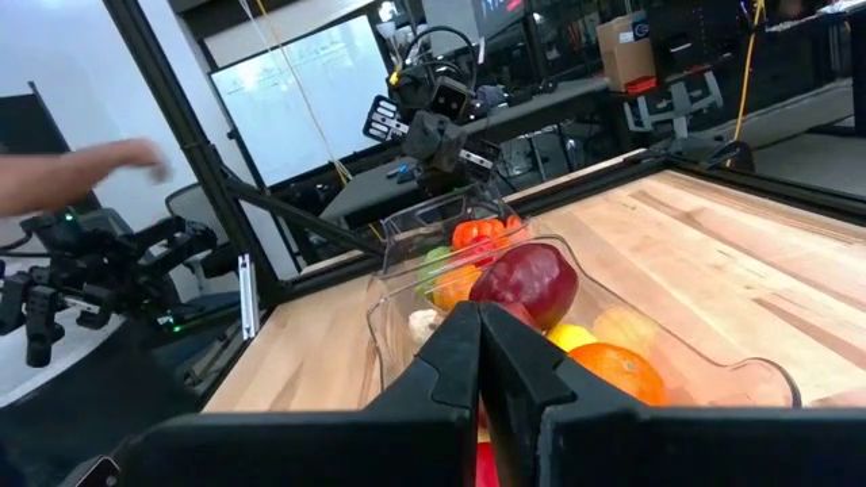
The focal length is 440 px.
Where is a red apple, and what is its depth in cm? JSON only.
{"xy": [531, 277], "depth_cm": 31.4}
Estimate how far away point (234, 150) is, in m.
2.952
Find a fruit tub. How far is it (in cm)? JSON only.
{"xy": [750, 383], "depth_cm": 29.5}
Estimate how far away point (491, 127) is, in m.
1.029
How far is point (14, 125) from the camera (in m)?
1.820
